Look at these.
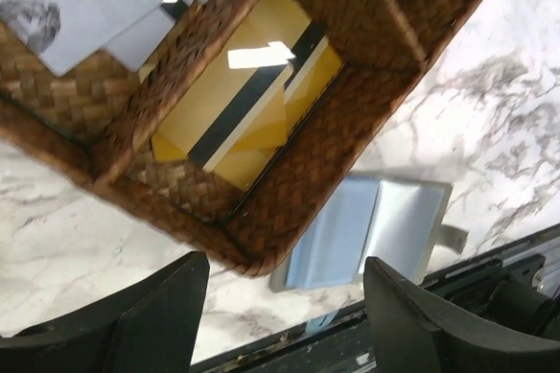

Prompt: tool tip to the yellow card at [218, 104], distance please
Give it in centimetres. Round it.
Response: About 13 cm straight-line.

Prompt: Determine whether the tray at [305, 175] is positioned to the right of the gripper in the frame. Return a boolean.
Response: true

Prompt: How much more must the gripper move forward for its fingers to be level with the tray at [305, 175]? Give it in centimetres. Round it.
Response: 8 cm from the fingertips.

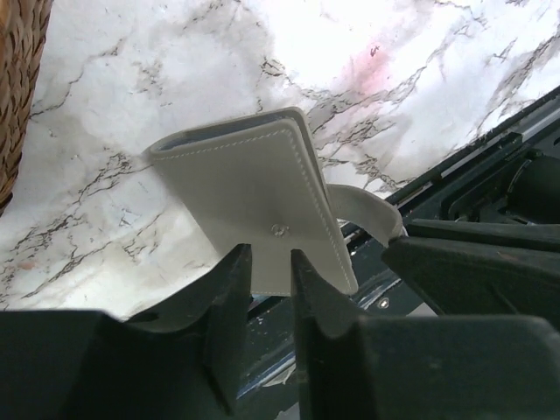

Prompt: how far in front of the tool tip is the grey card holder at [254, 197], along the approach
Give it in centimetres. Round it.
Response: 2 cm or so.

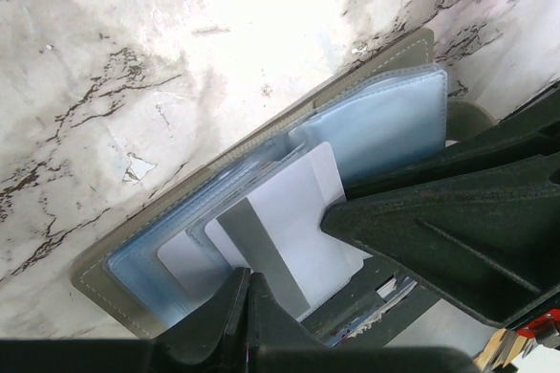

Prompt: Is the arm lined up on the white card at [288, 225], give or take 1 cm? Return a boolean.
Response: false

